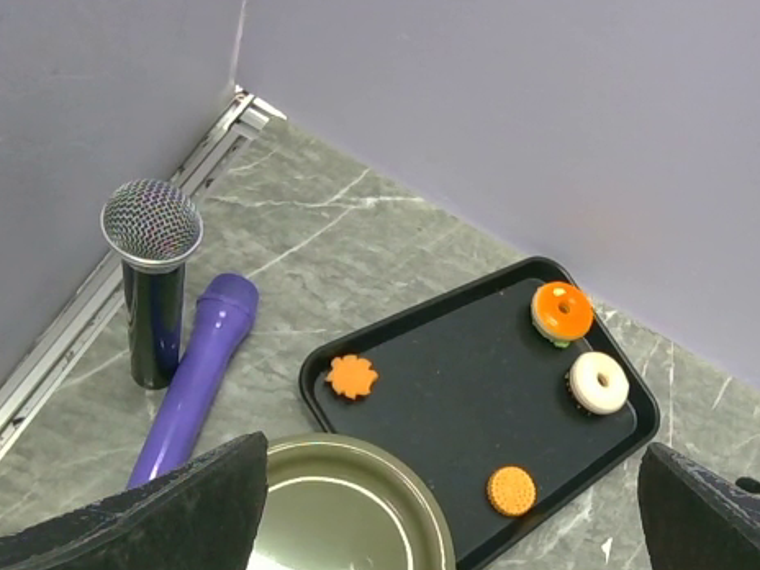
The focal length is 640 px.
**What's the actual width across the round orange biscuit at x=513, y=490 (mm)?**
47 millimetres

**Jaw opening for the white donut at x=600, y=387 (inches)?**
3 inches

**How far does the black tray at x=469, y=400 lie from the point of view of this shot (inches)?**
25 inches

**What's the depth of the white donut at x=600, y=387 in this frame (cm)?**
69 centimetres

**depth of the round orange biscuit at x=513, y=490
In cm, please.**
61 centimetres

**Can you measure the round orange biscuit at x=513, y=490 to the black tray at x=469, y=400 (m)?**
0.10 metres

